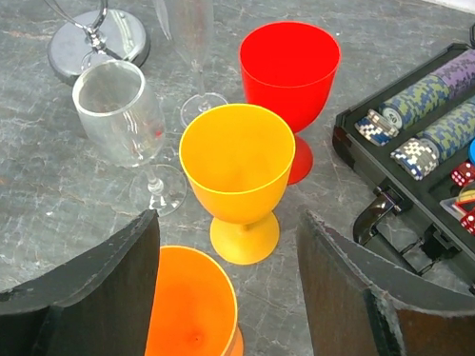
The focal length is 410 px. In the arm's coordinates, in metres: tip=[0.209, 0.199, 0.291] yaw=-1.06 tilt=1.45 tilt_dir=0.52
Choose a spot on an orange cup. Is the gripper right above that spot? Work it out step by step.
Orange cup: pixel (193, 352)
Where the gripper would land: (253, 345)
Gap right in the picture ≈ -0.046 m
Gap up in the picture ≈ -0.015 m
Picture right, in the arm's axes = (cos(yaw), sin(yaw)) = (cos(-1.06), sin(-1.06)) = (0.489, -0.872)
Picture up, in the arm's axes = (-sin(yaw), cos(yaw)) = (0.872, 0.489)
Move = gap right × picture right + gap up × picture up = -0.046 × (0.489, -0.872) + (-0.015) × (0.872, 0.489) = (-0.036, 0.033) m
New position = tip + move = (0.209, 0.199) + (-0.036, 0.033) = (0.173, 0.232) m
Length of the move = √((-0.036)² + 0.033²) = 0.049 m
Lined up (within 0.02 m)? 0.049 ≥ 0.02, so no
